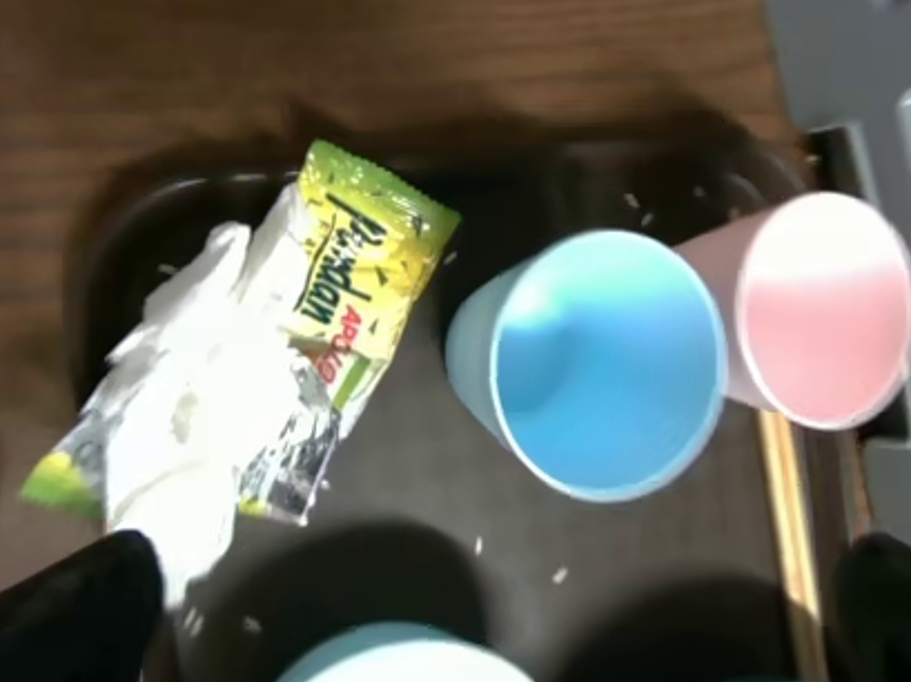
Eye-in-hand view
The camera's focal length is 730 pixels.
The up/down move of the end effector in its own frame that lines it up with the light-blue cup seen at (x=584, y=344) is 60 mm down.
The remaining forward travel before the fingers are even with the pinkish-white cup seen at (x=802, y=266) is 181 mm.
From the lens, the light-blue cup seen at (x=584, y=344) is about 277 mm away.
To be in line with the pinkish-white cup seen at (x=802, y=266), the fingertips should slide 112 mm right.
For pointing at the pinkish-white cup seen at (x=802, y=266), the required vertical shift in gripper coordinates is down.
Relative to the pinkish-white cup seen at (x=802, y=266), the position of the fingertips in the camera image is lower.
